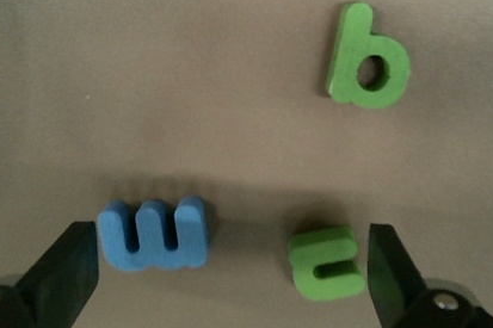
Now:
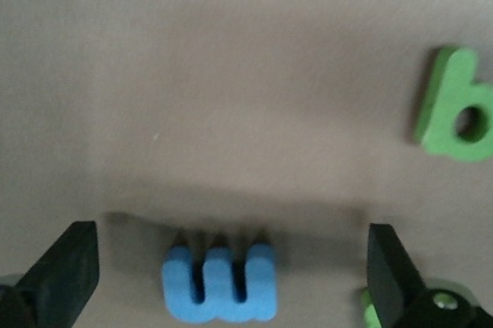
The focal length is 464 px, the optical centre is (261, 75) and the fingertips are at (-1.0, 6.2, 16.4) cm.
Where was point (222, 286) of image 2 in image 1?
[154, 235]
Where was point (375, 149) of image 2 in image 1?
[290, 101]
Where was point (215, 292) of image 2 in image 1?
[148, 241]
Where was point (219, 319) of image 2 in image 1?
[153, 266]
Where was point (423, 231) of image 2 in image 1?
[341, 179]
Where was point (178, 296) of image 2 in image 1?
[114, 245]
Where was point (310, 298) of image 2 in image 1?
[242, 248]
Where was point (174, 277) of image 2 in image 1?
[109, 227]
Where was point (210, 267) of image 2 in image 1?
[142, 217]
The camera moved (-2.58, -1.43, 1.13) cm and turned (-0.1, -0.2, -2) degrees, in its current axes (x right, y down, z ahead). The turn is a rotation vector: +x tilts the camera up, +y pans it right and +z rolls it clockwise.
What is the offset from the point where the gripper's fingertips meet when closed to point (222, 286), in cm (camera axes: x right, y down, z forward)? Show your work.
In image 1: (154, 235)
Lens distortion: small
Without the rotation = (154, 235) rotated by (0.1, 0.2, 2) degrees = (150, 230)
Parallax in x = 150 − 222 = -72 px
Pixels from centre = 150 − 261 = -111 px
Depth = (focal length × move right − pixels from centre × move ahead) ÷ parallax = (464 × (-2.58) − (-111) × 1.13) ÷ (-72) = (-1197.12 − (-125.43)) ÷ (-72) = -1071.69 ÷ (-72) = 14.9 cm
Right of the camera = (x − centre x) × depth ÷ focal length = (222 − 261) × 14.9 ÷ 464 = -1.3 cm
Down from the camera = (y − centre y) × depth ÷ focal length = (286 − 75) × 14.9 ÷ 464 = 6.8 cm
From the fingertips = (right, down, depth) − fingertips = (-1.3, 6.8, 14.9) − (-1.0, 6.2, 16.4) = (-0.3, 0.6, -1.5) cm
Between the fingers? yes
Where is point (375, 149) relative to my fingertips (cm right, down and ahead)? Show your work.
In image 1: (290, 101)
Lens distortion: small
Without the rotation = (290, 101) rotated by (0.1, 0.2, 2) degrees = (291, 101)
Parallax in x = 291 − 375 = -84 px
Pixels from centre = 291 − 261 = 30 px
Depth = (focal length × move right − pixels from centre × move ahead) ÷ parallax = (464 × (-2.58) − 30 × 1.13) ÷ (-84) = (-1197.12 − 33.9) ÷ (-84) = -1231.02 ÷ (-84) = 14.7 cm
Right of the camera = (x − centre x) × depth ÷ focal length = (375 − 261) × 14.7 ÷ 464 = 3.6 cm
Down from the camera = (y − centre y) × depth ÷ focal length = (149 − 75) × 14.7 ÷ 464 = 2.3 cm
From the fingertips = (right, down, depth) − fingertips = (3.6, 2.3, 14.7) − (-1.0, 6.2, 16.4) = (4.6, -3.9, -1.7) cm
Between the fingers? no
